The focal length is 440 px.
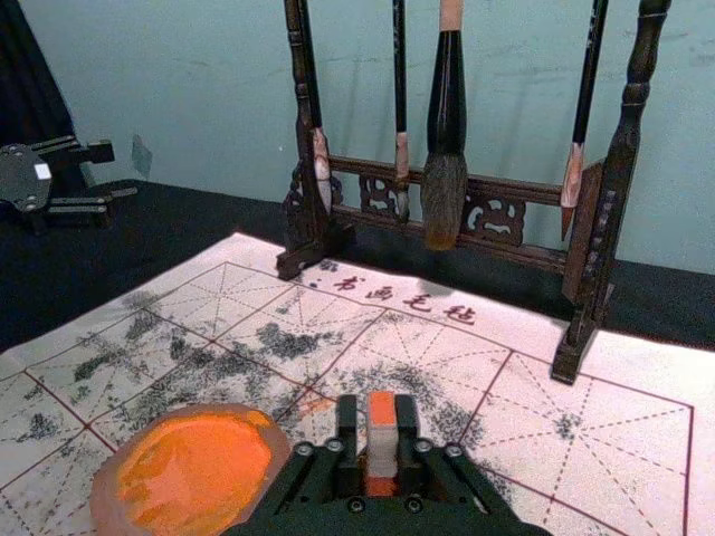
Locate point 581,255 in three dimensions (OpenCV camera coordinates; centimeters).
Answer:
(14.1, -0.8, 27.2)

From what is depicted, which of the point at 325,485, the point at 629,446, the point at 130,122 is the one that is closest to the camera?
the point at 325,485

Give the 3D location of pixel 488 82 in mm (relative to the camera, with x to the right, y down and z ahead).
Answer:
(122, -169, 397)

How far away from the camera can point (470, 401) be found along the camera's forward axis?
0.262 m

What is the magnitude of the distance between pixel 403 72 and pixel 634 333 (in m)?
0.242

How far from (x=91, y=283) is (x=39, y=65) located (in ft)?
1.900

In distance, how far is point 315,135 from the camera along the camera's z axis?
365 millimetres

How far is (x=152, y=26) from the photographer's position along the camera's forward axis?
60.6 centimetres

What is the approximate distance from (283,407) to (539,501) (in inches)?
5.94

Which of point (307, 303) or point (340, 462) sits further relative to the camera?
point (307, 303)

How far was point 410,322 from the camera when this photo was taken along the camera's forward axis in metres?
0.336

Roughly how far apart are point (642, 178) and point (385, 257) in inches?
9.04

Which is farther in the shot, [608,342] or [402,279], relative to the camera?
[402,279]

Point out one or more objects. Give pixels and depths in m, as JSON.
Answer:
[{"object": "block", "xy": [382, 438], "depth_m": 0.143}]

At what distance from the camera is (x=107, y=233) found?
559 mm

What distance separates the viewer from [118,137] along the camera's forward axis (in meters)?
0.763

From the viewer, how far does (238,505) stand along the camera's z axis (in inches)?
8.03

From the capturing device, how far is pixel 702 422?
236 millimetres
